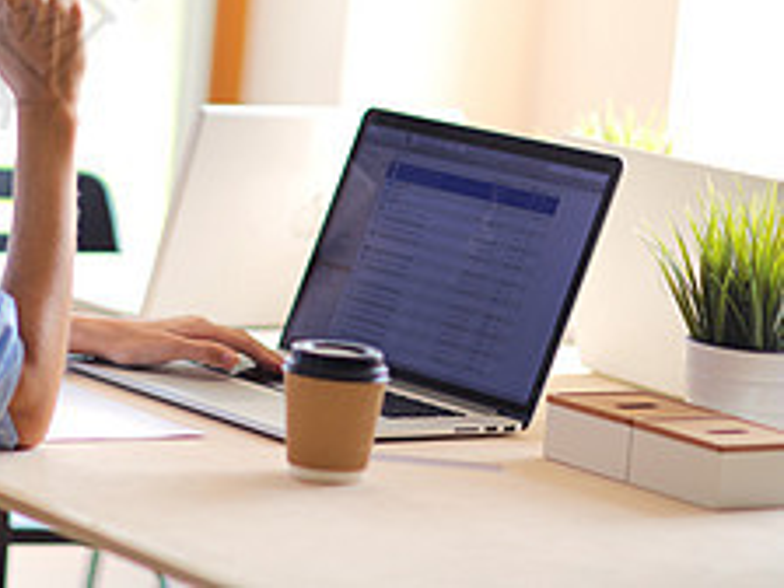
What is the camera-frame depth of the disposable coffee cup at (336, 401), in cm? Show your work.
Edge pixels: (336, 340), (336, 481)
True size across the view ≈ 11.3 cm
Size in the image = 481 - 340 = 141 px
Focal length ≈ 3940 px
Depth = focal length · true size / size in the image = 3940 · 11.3 / 141 = 315.8 cm
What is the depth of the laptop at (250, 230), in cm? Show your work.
Edge pixels: (285, 106), (220, 323)
True size across the view ≈ 22.1 cm
Size in the image = √((285 - 220)² + (323 - 106)²) = 227 px
Depth = focal length · true size / size in the image = 3940 · 22.1 / 227 = 383.6 cm
